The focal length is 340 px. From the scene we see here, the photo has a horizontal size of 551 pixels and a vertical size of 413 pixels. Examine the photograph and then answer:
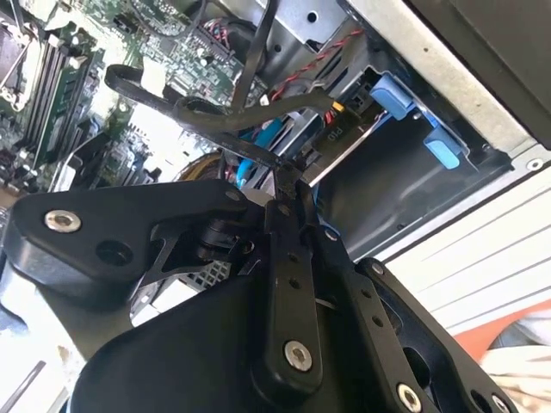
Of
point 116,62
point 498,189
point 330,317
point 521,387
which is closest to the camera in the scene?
point 330,317

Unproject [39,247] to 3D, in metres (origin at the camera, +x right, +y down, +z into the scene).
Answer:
(-0.043, 0.008, 0.062)

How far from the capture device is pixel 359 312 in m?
0.082

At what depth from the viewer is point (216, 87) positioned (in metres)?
0.288

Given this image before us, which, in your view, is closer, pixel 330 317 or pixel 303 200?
pixel 330 317

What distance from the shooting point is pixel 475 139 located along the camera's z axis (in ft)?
0.453

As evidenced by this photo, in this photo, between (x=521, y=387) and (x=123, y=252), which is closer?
(x=123, y=252)

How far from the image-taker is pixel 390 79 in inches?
5.25

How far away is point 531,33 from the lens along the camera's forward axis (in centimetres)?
10.2

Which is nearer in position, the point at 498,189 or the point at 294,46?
the point at 498,189

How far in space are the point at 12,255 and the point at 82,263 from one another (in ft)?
0.044

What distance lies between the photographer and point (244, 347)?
0.070 m

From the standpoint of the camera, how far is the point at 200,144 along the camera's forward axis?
0.325m

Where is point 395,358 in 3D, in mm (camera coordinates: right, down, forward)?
(26, 33, 73)

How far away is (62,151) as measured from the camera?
1.148ft

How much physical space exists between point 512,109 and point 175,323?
0.415ft

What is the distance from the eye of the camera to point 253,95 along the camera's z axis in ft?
0.936

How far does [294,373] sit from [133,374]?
1.07 inches

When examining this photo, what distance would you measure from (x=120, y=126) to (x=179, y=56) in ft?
0.326

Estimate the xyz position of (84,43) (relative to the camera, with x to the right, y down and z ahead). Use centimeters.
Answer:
(-16.3, -13.9, 28.8)

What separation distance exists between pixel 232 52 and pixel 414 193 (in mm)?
177

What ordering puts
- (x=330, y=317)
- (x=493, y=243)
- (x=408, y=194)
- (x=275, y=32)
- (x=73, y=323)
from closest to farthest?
(x=73, y=323), (x=330, y=317), (x=408, y=194), (x=275, y=32), (x=493, y=243)
